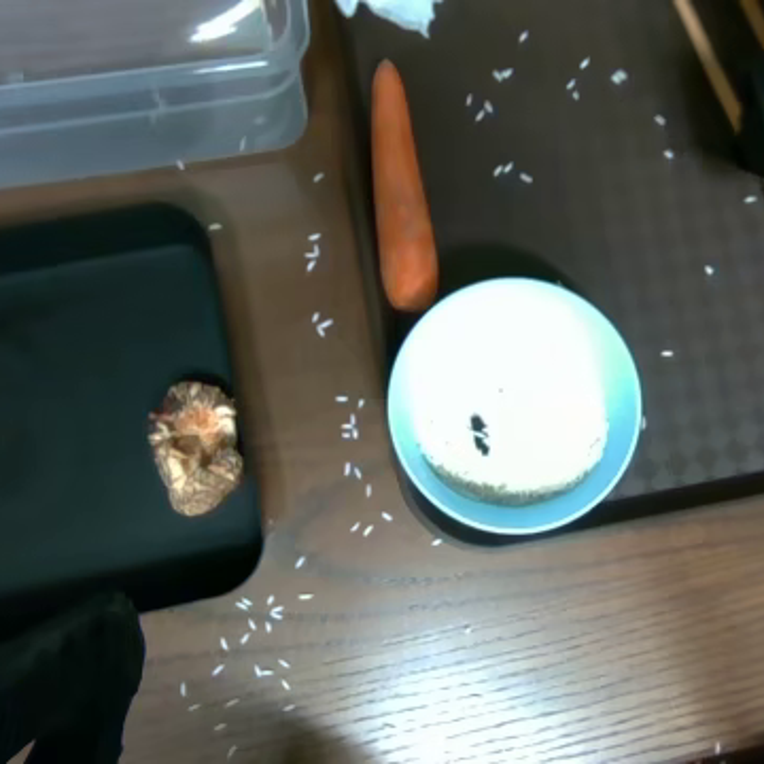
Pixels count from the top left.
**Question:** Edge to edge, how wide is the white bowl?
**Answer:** 0.120 metres

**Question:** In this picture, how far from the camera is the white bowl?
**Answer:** 0.332 metres

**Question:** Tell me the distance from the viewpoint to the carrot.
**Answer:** 0.348 metres

